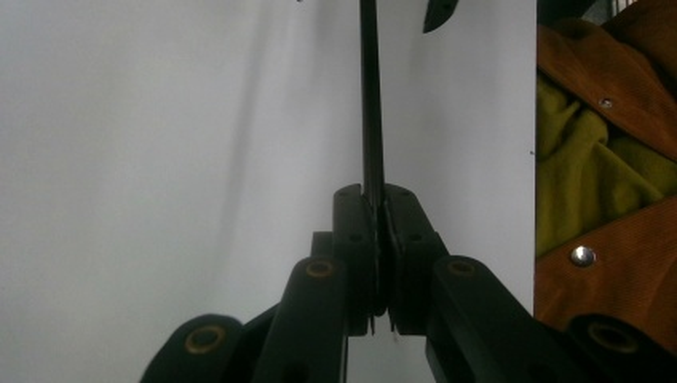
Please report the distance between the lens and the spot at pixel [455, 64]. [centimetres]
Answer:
20.4 centimetres.
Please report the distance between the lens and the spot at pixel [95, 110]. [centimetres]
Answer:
16.1 centimetres.
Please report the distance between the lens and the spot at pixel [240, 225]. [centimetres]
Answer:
16.2 centimetres.
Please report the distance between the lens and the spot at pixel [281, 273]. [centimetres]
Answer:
16.1 centimetres.
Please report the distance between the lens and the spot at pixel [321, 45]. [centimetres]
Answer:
19.0 centimetres.
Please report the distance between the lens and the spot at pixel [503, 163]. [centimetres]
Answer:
19.5 centimetres.
